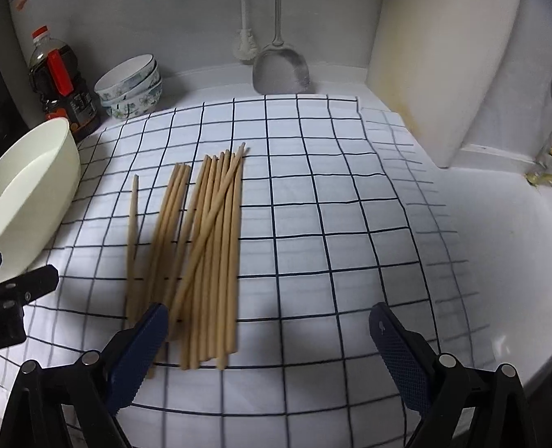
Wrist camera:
nearest pick (the point at <218, 400>, the point at <382, 291>) ... The point at <218, 400>.
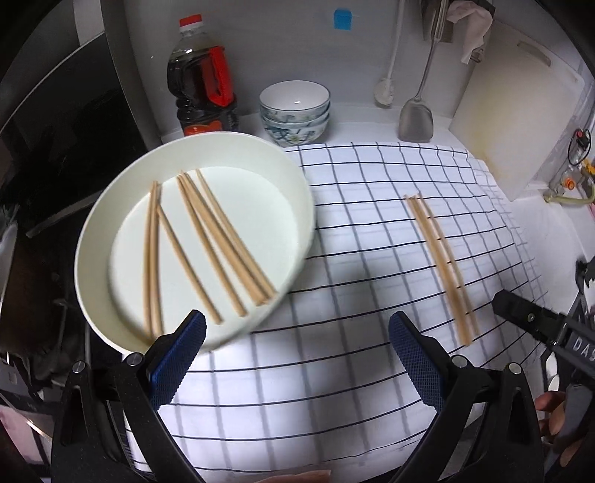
nearest pick (the point at <254, 172>, the point at <125, 321>) ... The point at <125, 321>.
